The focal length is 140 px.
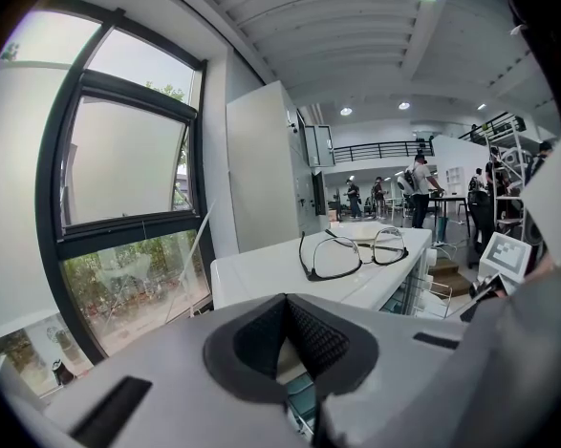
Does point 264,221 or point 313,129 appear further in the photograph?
point 313,129

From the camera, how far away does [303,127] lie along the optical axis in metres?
1.174

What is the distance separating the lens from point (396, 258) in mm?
151

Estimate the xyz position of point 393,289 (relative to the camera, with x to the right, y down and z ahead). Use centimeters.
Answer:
(11.3, 6.6, 11.5)

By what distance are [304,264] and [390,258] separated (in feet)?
0.370

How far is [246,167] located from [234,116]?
390mm

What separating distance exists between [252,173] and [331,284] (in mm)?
788

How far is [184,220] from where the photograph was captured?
84.7cm

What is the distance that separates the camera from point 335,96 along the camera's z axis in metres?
1.584

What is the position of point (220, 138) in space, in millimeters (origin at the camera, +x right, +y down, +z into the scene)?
(-411, -580, 860)

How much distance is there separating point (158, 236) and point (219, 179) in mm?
520

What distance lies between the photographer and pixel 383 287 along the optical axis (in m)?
0.113

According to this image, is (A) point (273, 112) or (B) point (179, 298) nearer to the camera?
(A) point (273, 112)

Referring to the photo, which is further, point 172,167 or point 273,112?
point 172,167

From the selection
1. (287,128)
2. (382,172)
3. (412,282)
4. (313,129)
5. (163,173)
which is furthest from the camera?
(382,172)

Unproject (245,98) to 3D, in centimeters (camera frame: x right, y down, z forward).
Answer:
(-23.3, -81.8, 75.2)

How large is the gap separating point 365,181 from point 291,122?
20.978 ft

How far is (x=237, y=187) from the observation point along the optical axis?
0.860 m

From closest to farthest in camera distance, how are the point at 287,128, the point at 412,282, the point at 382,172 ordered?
the point at 412,282
the point at 287,128
the point at 382,172

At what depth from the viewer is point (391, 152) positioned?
16.745 feet

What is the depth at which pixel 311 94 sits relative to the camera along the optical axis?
1.638 meters

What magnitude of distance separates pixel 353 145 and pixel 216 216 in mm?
7032

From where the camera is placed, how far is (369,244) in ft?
0.720
